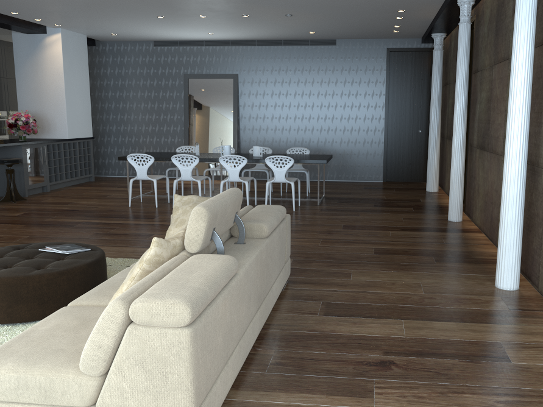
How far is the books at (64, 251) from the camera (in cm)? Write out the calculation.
Opposite edges: (39, 248), (89, 250)
Actual size ≈ 38.5 cm
Apparent size = √((89 - 39)² + (250 - 248)²) = 50 px
Focal length ≈ 540 px
Distance from the camera = focal length × actual size / apparent size = 540 × 38.5 / 50 = 415.8 cm
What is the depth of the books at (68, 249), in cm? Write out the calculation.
Opposite edges: (40, 249), (90, 249)
Actual size ≈ 39.5 cm
Apparent size = 90 - 40 = 50 px
Distance from the camera = focal length × actual size / apparent size = 540 × 39.5 / 50 = 426.6 cm
